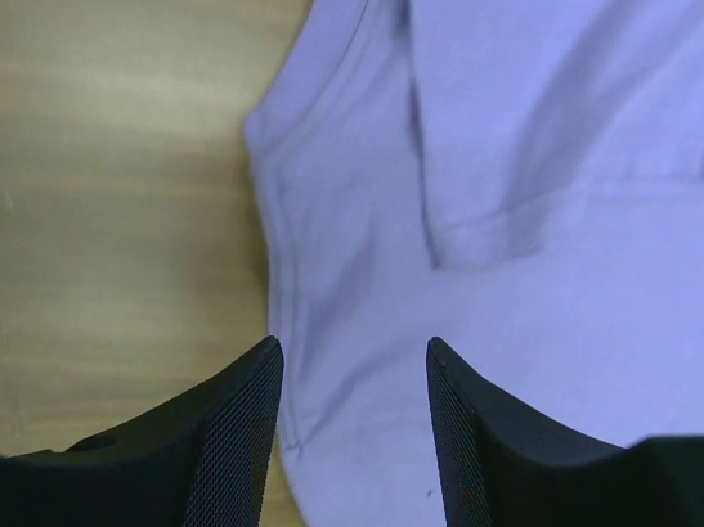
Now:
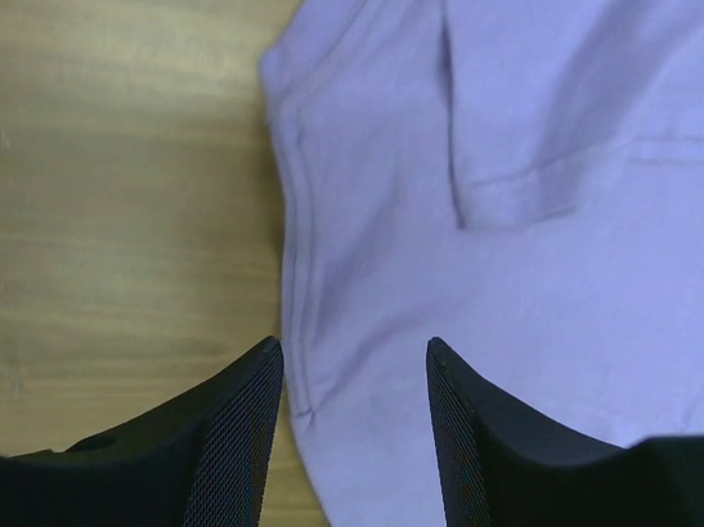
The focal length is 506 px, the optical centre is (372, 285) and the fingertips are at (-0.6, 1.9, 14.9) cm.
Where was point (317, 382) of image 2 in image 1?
[303, 417]
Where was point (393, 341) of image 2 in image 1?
[375, 375]
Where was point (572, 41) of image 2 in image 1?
[532, 94]
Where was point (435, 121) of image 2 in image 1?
[407, 171]
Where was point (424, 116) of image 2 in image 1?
[396, 167]
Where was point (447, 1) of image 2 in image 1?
[414, 63]
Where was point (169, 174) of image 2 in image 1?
[161, 226]
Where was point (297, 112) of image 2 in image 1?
[278, 167]
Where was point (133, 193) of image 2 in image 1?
[127, 245]
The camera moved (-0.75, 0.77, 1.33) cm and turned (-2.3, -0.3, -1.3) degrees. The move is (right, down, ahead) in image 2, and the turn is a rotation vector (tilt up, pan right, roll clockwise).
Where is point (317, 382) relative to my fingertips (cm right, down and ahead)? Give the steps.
Same point in image 1: (303, 417)
Lens distortion: small, but the shift is too small to rely on once the turn is undone
Depth by eye ≈ 22.1 cm
Right of the camera = (x - centre x) * depth / focal length = (317 - 372) * 22.1 / 506 = -2.4 cm
Down from the camera = (y - centre y) * depth / focal length = (382 - 285) * 22.1 / 506 = 4.2 cm
From the fingertips = (right, down, depth) - fingertips = (-2.4, 4.2, 22.1) - (-0.6, 1.9, 14.9) = (-1.8, 2.3, 7.2) cm
Between the fingers? no
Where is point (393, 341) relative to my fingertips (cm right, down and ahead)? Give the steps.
Same point in image 1: (375, 375)
Lens distortion: small
Without the rotation = (375, 375) rotated by (2.3, 0.3, 1.3) degrees = (376, 354)
Disparity in x = 376 - 393 = -17 px
Pixels from centre = 376 - 372 = 4 px
Depth = (focal length * move right - pixels from centre * move ahead) / disparity = (506 * (-0.75) - 4 * 1.33) / (-17) = (-379.5 - 5.32) / (-17) = -384.82 / (-17) = 22.6 cm
Right of the camera = (x - centre x) * depth / focal length = (393 - 372) * 22.6 / 506 = 0.9 cm
Down from the camera = (y - centre y) * depth / focal length = (341 - 285) * 22.6 / 506 = 2.5 cm
From the fingertips = (right, down, depth) - fingertips = (0.9, 2.5, 22.6) - (-0.6, 1.9, 14.9) = (1.5, 0.6, 7.7) cm
Between the fingers? no
